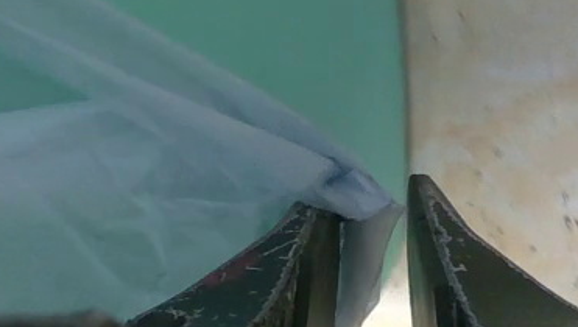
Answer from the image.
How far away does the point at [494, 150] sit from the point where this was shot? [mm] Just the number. 187
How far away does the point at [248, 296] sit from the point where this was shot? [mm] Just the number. 86
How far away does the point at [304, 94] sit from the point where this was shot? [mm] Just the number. 211
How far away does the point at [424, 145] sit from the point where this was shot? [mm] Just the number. 204
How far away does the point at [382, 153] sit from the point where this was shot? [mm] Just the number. 212
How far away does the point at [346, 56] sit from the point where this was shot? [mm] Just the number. 204
